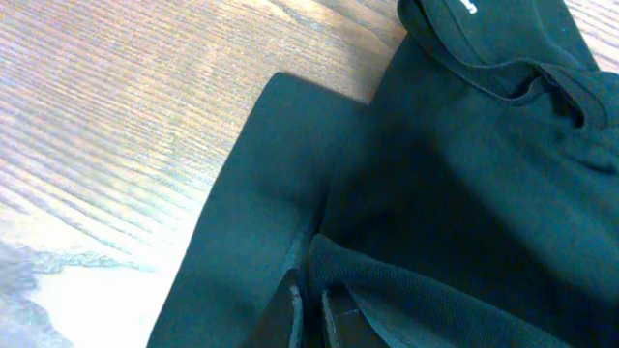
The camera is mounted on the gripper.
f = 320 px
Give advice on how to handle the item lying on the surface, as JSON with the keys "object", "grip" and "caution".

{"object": "dark fabric", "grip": "pinch an edge or a raised fold", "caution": "lift slowly so it does not slip or bunch up"}

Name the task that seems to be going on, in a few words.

Handling or folding dark fabric

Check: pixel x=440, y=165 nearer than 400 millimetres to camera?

yes

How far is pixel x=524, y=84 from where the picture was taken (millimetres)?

191 millimetres

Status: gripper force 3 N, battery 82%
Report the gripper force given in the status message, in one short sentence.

The gripper force is 3 N.

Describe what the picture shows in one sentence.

Dark fabric lies partly folded and bunched on a light wooden surface, with dark gripper tips reaching in at the bottom edge.

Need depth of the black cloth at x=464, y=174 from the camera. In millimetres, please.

190 millimetres

